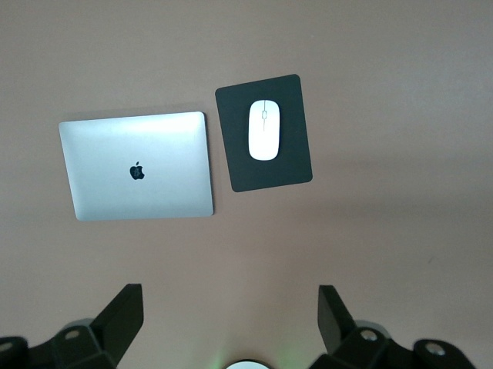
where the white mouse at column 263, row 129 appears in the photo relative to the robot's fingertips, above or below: above
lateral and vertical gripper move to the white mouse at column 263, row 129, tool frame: 0.038 meters to the right and 0.137 meters up
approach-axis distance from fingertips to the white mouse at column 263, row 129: 0.414 meters
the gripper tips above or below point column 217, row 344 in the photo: above
